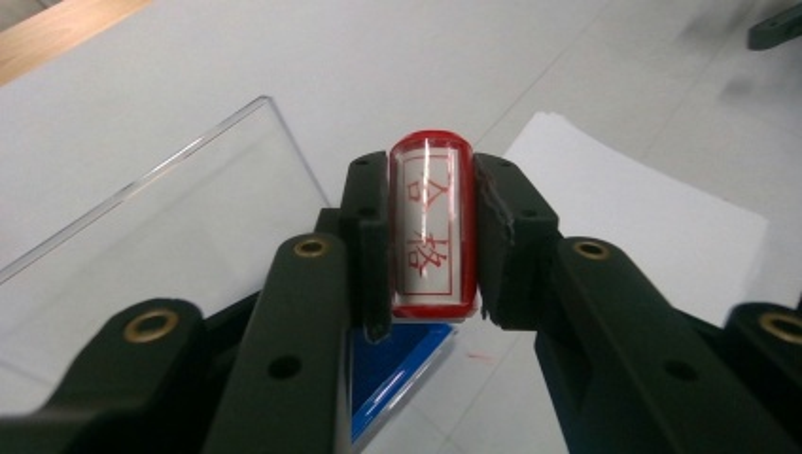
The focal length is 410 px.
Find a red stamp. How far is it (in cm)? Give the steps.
Position in the image: (432, 227)
Endpoints: (432, 131), (432, 320)
Apparent span = 320 - 131 = 189 px
Physical span ~ 4.8 cm
Depth = focal length * physical span / apparent span = 410 * 4.8 / 189 = 10.4 cm
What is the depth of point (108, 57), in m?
0.315
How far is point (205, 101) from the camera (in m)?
0.294
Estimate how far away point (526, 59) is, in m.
0.315
